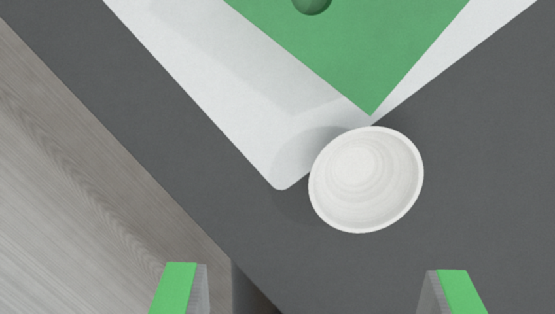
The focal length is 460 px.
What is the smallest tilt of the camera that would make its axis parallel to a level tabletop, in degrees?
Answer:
67°
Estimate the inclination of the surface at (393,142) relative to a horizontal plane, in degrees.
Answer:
54°
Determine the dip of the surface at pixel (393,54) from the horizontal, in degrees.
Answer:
0°
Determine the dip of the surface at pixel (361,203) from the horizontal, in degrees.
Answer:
47°
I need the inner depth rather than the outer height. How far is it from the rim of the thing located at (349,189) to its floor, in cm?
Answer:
4 centimetres
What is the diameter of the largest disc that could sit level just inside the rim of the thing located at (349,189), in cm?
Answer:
10 centimetres
